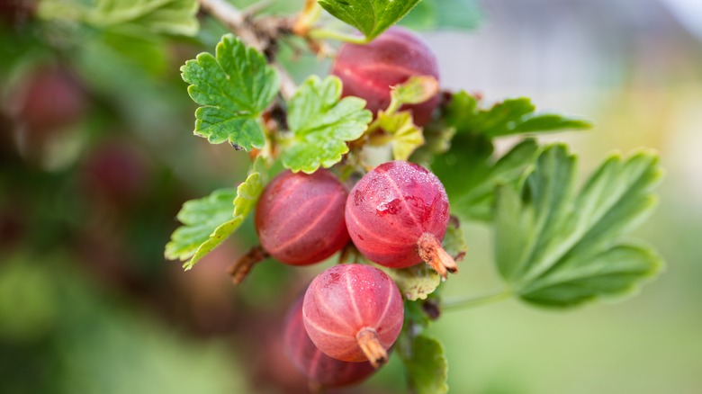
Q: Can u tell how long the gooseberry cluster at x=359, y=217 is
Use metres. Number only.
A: 0.061
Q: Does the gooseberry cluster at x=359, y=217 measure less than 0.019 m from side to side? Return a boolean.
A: false
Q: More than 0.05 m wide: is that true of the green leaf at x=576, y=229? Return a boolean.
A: false
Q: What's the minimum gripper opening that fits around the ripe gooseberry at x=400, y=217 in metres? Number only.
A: 0.017
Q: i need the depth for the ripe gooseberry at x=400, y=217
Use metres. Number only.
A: 0.168
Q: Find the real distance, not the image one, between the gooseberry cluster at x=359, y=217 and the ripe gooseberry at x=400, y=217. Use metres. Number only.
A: 0.007
